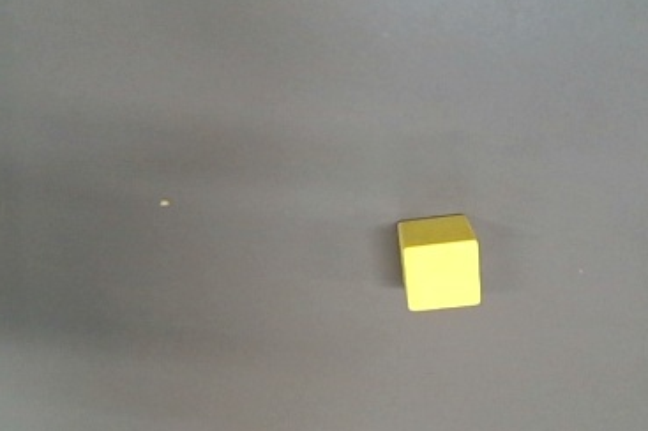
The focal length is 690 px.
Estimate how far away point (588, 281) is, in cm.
50.7
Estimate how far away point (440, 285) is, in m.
0.464
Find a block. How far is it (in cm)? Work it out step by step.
Pixel: (438, 246)
Edge pixels: (435, 218), (446, 307)
Span in the image = sqrt((446 - 435)^2 + (307 - 218)^2) = 90 px
Actual span ≈ 6.3 cm
Depth = focal length * actual span / span in the image = 690 * 6.3 / 90 = 48.3 cm
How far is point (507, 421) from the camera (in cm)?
55.5
